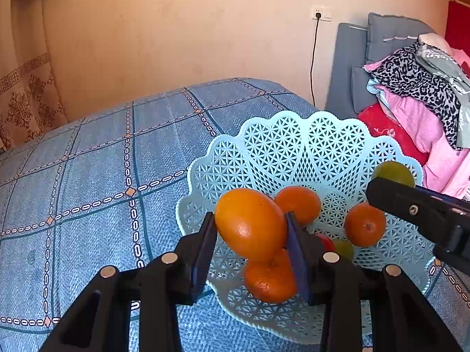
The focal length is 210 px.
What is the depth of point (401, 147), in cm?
101.9
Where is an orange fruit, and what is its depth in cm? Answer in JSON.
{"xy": [251, 224], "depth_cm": 10.2}
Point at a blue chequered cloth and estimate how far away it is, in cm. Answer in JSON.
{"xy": [86, 197], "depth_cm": 20.4}
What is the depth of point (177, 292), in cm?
6.4
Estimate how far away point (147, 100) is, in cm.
40.7
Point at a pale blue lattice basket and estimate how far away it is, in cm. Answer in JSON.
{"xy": [330, 155], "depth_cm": 22.8}
